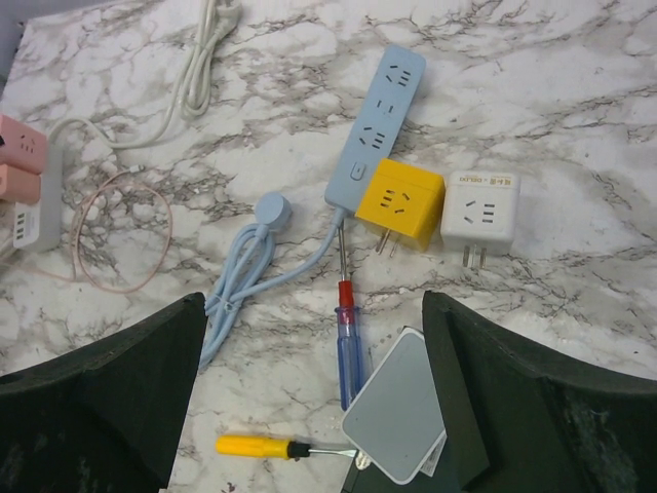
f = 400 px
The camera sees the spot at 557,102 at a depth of 14.8 inches.
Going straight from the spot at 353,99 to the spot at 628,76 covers 10.2 inches.
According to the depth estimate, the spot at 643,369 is 12.1 inches from the camera.
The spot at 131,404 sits 3.7 inches from the camera.
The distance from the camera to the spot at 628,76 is 14.1 inches.
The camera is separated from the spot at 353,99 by 17.7 inches.
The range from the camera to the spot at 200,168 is 19.7 inches.
